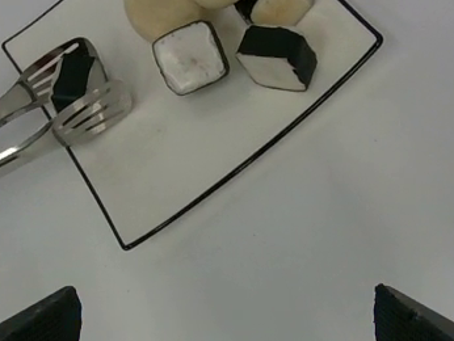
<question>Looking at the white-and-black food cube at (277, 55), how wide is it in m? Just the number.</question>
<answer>0.053</answer>
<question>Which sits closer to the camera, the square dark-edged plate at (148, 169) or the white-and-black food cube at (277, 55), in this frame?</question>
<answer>white-and-black food cube</answer>
